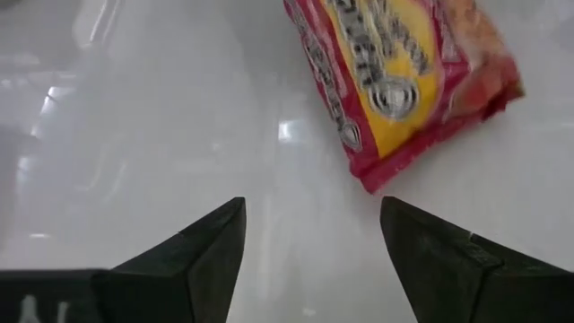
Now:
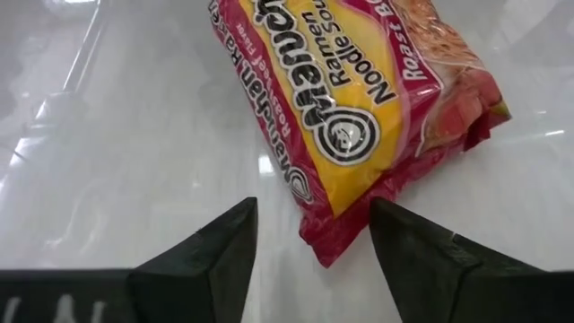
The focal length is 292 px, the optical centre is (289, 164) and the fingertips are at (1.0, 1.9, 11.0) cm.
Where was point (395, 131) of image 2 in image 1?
[430, 99]
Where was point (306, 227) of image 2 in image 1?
[355, 165]
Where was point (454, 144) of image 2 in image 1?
[474, 116]
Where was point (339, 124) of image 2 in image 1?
[388, 89]
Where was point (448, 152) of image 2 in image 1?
[468, 121]
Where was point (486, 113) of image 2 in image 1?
[505, 90]
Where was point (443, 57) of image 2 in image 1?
[475, 42]
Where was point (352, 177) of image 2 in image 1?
[394, 131]
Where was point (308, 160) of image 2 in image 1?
[362, 115]
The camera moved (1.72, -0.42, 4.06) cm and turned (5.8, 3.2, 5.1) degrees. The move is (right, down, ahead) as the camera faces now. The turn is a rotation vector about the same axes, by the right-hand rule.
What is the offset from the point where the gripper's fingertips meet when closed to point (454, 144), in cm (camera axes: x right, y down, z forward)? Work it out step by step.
Match in image 1: (474, 116)
Lens distortion: small, but there's too little parallax to triangulate reliably
Depth by eye ~ 12.8 cm
Right of the camera = (x - centre x) * depth / focal length = (454 - 289) * 12.8 / 292 = 7.2 cm
Down from the camera = (y - centre y) * depth / focal length = (144 - 164) * 12.8 / 292 = -0.9 cm
From the fingertips = (right, down, depth) - fingertips = (7.2, -0.9, 12.8) - (1.0, 1.9, 11.0) = (6.2, -2.8, 1.8) cm
Between the fingers? no
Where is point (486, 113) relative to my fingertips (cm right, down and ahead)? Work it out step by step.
Match in image 1: (505, 90)
Lens distortion: too large to triangulate
Depth by eye ~ 12.1 cm
Right of the camera = (x - centre x) * depth / focal length = (486 - 289) * 12.1 / 292 = 8.2 cm
Down from the camera = (y - centre y) * depth / focal length = (113 - 164) * 12.1 / 292 = -2.1 cm
From the fingertips = (right, down, depth) - fingertips = (8.2, -2.1, 12.1) - (1.0, 1.9, 11.0) = (7.2, -4.0, 1.1) cm
Between the fingers? no
